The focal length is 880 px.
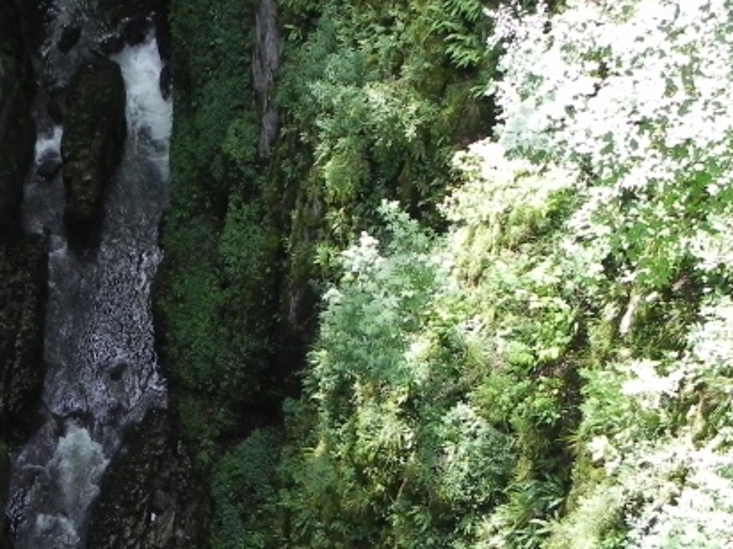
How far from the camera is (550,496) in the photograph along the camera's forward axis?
8349mm

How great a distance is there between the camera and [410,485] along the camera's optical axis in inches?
388

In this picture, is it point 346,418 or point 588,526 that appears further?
point 346,418

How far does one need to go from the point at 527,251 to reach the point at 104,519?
937 cm

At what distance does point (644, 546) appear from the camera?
6744 millimetres

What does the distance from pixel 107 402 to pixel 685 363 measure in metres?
11.1

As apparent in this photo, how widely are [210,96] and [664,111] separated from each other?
1064cm

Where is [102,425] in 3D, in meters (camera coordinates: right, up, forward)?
(-4.84, -2.77, 15.40)

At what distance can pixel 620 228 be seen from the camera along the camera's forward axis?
7.98m

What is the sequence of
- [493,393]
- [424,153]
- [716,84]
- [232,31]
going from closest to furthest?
[716,84]
[493,393]
[424,153]
[232,31]

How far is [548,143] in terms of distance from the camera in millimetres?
7911

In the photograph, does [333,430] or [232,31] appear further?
[232,31]

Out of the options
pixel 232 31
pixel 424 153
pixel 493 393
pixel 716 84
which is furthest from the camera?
pixel 232 31

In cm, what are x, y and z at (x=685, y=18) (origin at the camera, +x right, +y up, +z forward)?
(223, 179, 697)

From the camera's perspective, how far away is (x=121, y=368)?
1581 centimetres

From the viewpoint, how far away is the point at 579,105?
762cm

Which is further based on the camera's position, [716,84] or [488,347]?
[488,347]

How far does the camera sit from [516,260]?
9039 millimetres

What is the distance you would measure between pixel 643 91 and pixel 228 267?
895 centimetres

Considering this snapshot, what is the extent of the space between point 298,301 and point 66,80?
7.99m

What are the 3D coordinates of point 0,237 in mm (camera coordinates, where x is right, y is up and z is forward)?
(-6711, 703, 15474)

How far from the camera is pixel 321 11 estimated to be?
12900mm

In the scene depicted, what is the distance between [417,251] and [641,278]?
3.01 m
